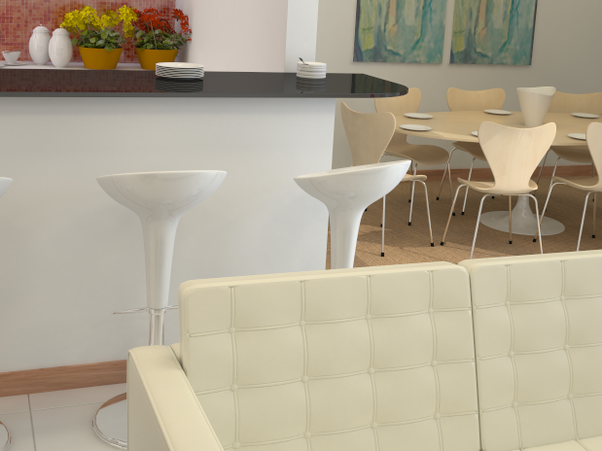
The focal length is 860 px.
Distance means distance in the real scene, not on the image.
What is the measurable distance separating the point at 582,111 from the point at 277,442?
18.0 feet

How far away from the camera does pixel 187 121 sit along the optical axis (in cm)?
341

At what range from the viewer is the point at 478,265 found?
7.75ft

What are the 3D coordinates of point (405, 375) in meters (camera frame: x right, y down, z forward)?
(0.27, 0.38, 2.28)

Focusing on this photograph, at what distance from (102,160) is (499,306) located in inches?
66.2

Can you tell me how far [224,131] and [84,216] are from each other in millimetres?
640

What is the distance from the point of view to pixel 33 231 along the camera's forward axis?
3.32 m

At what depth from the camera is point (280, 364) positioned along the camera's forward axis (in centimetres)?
216

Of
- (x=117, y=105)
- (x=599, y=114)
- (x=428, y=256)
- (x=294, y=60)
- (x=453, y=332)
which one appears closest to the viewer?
(x=453, y=332)

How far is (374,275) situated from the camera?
2.25 m

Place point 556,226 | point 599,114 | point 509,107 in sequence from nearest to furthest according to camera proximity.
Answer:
1. point 556,226
2. point 599,114
3. point 509,107

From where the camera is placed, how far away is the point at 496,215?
6.49 m

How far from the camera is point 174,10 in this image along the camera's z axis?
6080 mm

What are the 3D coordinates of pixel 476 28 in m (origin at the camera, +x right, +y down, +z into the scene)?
(1.50, -1.68, 7.23)

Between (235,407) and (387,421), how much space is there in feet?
1.34

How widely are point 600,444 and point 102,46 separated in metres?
4.37

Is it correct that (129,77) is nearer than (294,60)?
Yes

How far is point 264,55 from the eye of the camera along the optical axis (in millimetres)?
4425

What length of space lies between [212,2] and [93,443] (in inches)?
121

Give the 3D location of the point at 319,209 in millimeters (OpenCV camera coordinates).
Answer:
(79, -71, 3721)

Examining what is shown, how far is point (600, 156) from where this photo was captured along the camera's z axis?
17.6 ft

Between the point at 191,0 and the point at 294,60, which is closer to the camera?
the point at 294,60

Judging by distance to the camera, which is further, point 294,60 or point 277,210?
point 294,60
